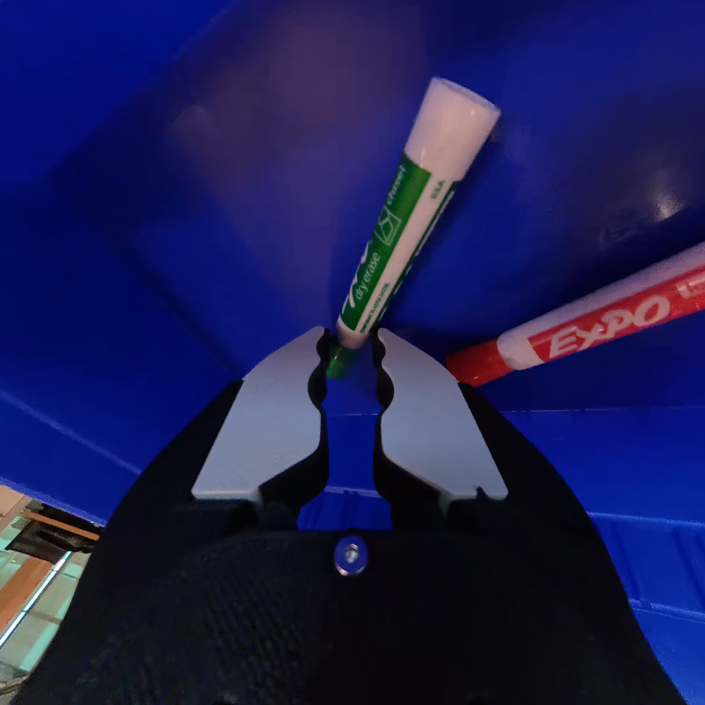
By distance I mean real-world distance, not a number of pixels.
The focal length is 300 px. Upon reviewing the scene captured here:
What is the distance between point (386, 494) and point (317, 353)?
5.2 centimetres

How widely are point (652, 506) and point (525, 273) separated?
10.7 cm

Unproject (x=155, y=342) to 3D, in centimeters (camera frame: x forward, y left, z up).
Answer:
(16.9, 11.1, 0.6)

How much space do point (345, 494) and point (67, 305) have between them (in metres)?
0.17

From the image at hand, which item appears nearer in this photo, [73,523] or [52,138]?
[52,138]

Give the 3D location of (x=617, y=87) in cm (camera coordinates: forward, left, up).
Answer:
(7.2, -6.5, 6.5)

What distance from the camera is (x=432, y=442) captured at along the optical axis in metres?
0.07

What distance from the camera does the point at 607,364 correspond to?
0.13m

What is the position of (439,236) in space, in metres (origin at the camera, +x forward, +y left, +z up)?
(0.108, -0.032, 0.043)

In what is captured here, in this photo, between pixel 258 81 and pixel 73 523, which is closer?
pixel 258 81

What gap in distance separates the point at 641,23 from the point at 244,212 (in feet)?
0.40

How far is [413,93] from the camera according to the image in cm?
8.3

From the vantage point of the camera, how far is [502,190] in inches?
3.68

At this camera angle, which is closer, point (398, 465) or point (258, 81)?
point (398, 465)

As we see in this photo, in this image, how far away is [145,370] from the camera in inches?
6.42

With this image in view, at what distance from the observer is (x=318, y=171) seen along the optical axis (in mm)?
103

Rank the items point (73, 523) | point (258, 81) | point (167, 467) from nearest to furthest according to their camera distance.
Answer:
point (167, 467), point (258, 81), point (73, 523)

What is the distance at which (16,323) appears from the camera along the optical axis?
122mm

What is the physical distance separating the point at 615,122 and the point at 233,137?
0.372ft

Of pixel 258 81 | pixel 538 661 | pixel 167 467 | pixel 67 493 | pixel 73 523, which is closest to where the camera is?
pixel 538 661

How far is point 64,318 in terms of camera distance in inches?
5.32

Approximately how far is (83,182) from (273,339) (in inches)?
4.22

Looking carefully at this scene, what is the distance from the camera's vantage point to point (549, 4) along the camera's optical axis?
66 millimetres
